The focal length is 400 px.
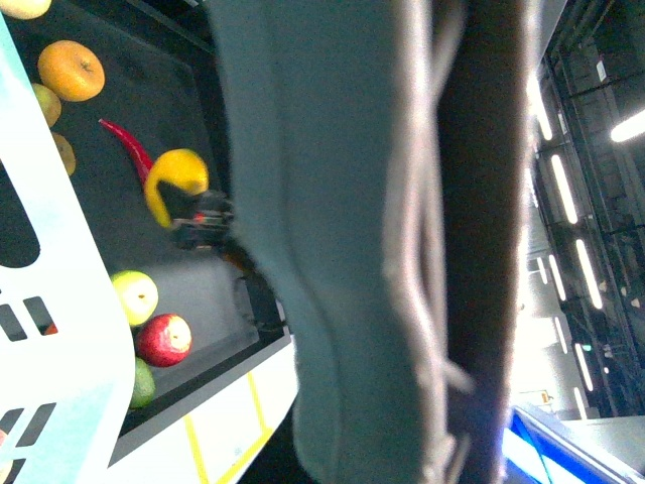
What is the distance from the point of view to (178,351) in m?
0.603

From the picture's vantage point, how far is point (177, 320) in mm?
618

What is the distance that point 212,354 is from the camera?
0.750 m

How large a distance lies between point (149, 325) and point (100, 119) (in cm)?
34.1

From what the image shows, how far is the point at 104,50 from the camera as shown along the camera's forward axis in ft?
2.260

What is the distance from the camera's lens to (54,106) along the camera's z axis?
0.533 metres

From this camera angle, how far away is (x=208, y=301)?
77.6 cm

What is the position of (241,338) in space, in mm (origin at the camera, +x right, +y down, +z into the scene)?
(-169, 192, 843)

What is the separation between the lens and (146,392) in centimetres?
55.0

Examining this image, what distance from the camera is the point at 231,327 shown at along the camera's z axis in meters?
0.821

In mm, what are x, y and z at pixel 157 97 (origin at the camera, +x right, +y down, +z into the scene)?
(-325, -295, 790)

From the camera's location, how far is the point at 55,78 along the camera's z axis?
547 mm

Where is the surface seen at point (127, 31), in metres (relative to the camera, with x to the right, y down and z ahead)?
(-0.365, -0.403, 0.746)
